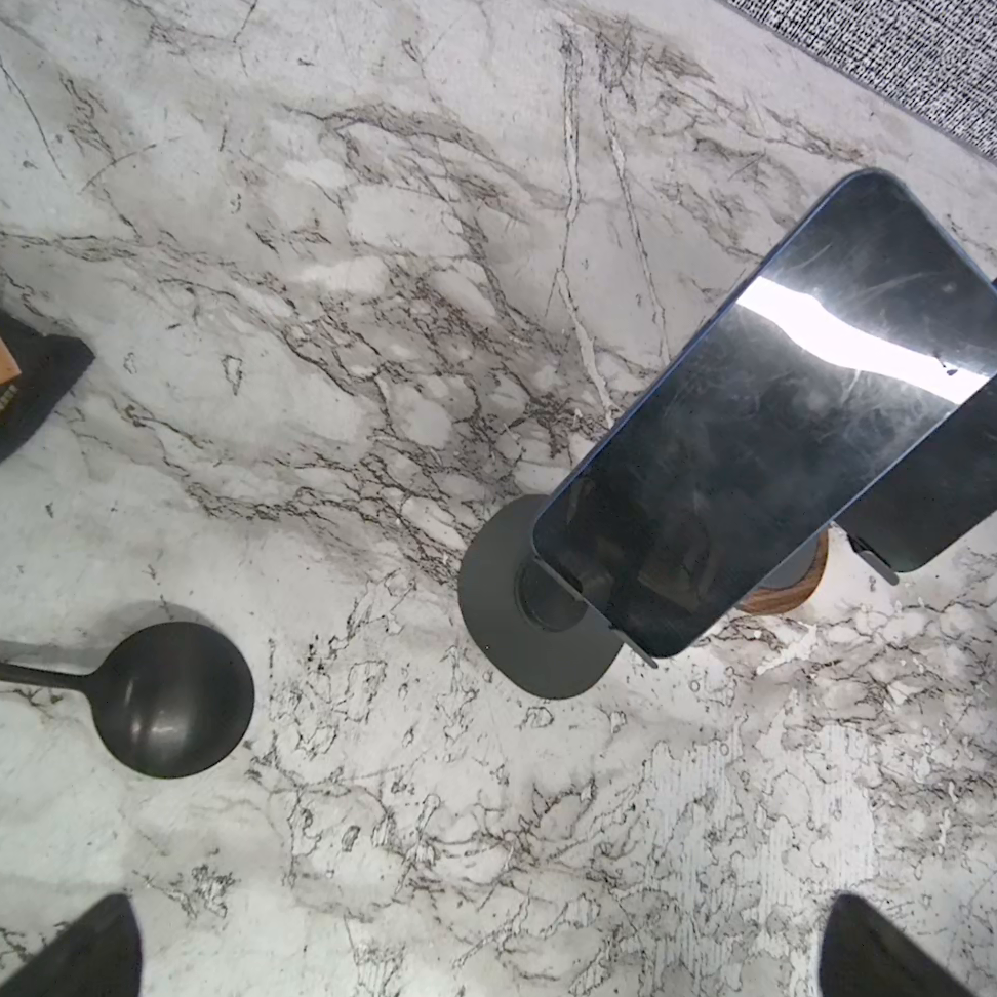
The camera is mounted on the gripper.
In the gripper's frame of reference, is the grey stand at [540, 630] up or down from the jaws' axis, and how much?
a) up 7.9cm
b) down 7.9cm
b) down 7.9cm
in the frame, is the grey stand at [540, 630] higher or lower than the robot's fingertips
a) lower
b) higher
b) higher
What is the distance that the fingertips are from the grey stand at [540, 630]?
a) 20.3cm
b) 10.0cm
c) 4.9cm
a) 20.3cm
